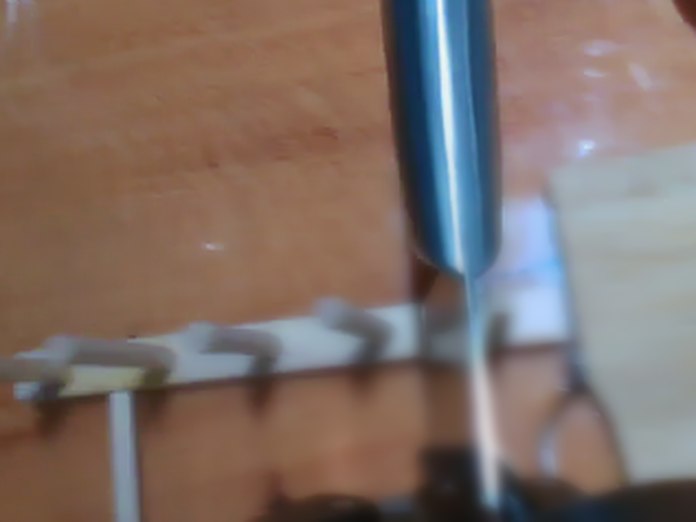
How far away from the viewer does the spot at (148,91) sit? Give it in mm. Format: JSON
{"answer_mm": 378}
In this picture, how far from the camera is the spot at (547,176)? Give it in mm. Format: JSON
{"answer_mm": 362}
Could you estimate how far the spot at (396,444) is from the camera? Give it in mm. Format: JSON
{"answer_mm": 350}
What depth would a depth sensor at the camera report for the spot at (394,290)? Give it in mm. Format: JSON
{"answer_mm": 359}
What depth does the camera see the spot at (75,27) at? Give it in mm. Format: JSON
{"answer_mm": 385}
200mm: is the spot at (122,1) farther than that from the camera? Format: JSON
{"answer": true}
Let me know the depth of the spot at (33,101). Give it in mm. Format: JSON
{"answer_mm": 381}
